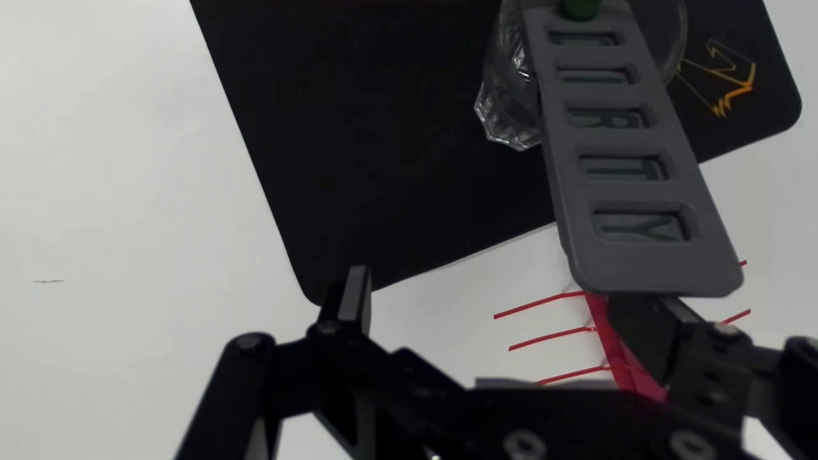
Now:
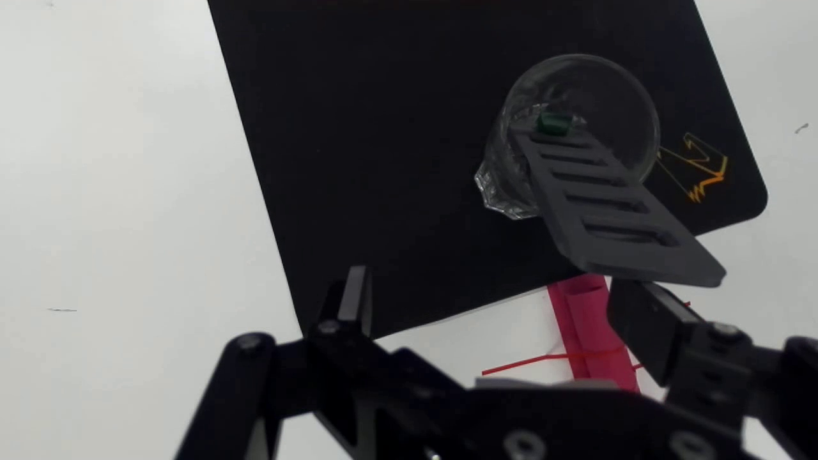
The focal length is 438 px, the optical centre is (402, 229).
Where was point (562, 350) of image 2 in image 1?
[578, 288]
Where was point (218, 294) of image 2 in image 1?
[206, 253]
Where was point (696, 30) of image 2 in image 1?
out of view
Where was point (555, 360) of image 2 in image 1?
[571, 298]
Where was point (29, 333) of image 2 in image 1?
[13, 306]
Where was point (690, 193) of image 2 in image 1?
[714, 107]
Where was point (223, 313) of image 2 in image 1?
[214, 272]
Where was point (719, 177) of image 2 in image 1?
[747, 87]
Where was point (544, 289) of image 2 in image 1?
[555, 224]
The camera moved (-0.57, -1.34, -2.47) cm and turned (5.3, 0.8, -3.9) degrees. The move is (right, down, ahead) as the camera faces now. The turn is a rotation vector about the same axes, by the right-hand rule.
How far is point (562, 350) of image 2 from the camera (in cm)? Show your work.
Match in image 1: (578, 288)
Lens distortion: small
Without the rotation = (578, 288) rotated by (-5.3, -0.8, 3.9) degrees = (568, 341)
Shift in y = 341 - 350 = -9 px, too small to triangulate
Estimated depth ≈ 32.6 cm
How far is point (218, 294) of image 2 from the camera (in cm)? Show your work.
Match in image 1: (206, 253)
Lens distortion: small
Without the rotation = (206, 253) rotated by (-5.3, -0.8, 3.9) degrees = (194, 280)
Shift in x = 194 - 218 = -24 px
Pixels from centre = 194 - 402 = -208 px
Depth = (focal length · move right - pixels from centre · move ahead) / shift = (438 · (-0.57) - (-208) · (-2.47)) / (-24) = (-249.66 - 513.76) / (-24) = -763.42 / (-24) = 31.8 cm
